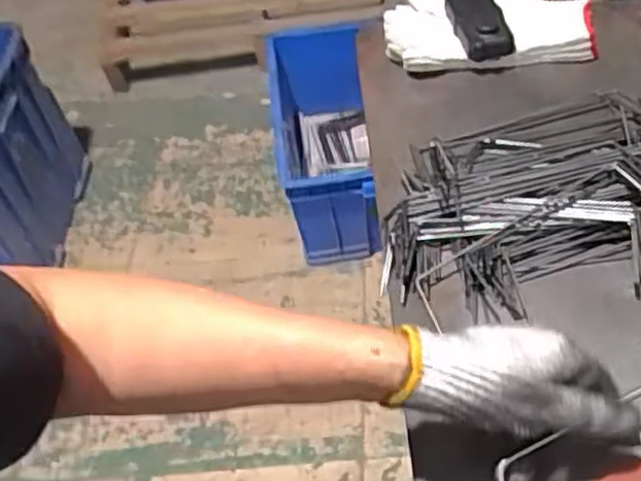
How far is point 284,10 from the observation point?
215.3 cm

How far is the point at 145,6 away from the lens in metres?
2.201

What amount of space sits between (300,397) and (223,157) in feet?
5.099

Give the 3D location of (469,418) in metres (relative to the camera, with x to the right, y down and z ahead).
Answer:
(0.082, 0.099, 0.387)

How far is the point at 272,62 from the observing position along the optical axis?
1778 mm

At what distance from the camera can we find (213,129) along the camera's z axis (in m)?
1.984

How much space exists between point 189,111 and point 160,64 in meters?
0.141

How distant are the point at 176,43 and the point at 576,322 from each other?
1769 mm

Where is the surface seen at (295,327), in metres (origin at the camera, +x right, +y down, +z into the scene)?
(-0.012, 0.048, 0.403)

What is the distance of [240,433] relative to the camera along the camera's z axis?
1.336 m

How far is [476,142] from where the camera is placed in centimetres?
67.3

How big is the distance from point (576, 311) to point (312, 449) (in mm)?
841

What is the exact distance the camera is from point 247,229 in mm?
1670

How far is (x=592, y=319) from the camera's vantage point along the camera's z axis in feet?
1.717

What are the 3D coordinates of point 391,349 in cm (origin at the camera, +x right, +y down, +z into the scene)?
(3.9, 6.0, 39.2)

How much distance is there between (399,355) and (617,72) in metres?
0.495

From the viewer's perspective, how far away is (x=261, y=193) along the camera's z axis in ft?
5.931
